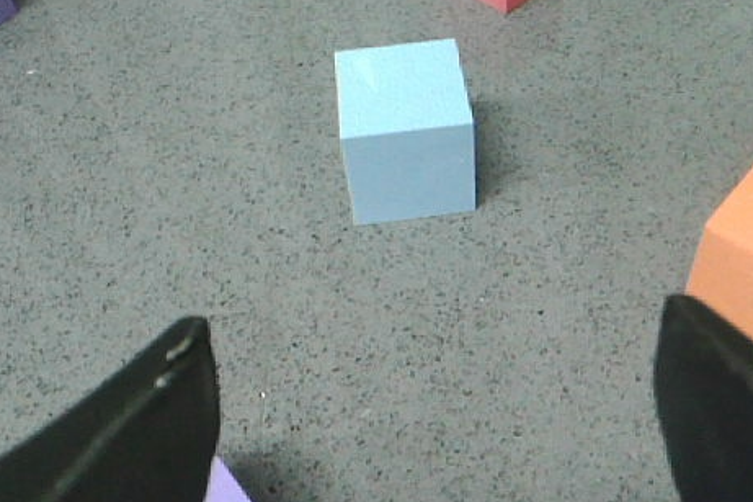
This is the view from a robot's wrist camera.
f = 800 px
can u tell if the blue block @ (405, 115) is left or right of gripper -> Left
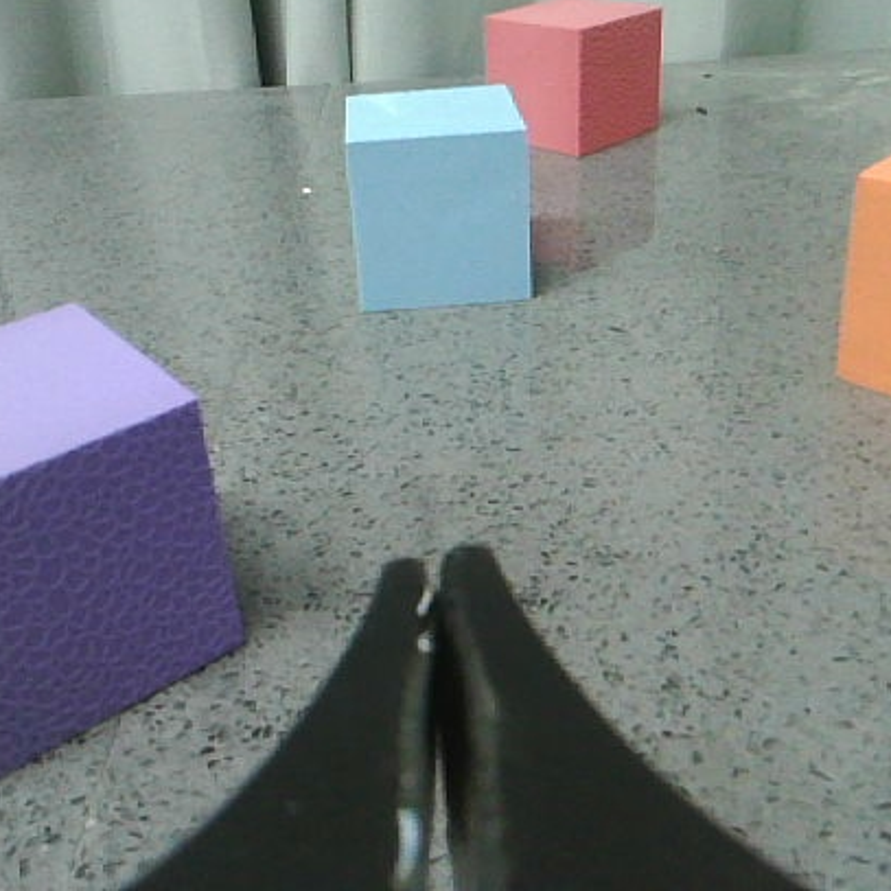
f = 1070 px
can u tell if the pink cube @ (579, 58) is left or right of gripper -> Right
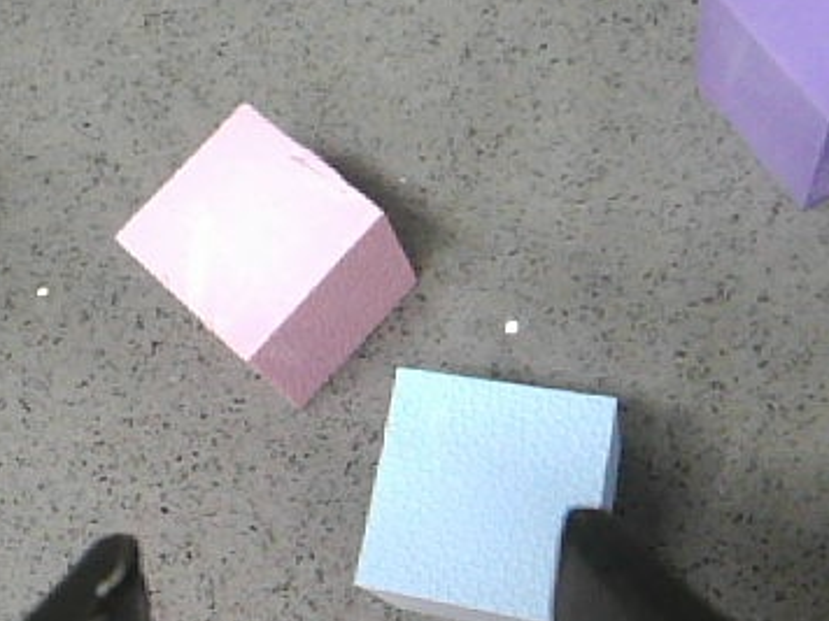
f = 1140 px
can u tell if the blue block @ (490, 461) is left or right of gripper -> Right
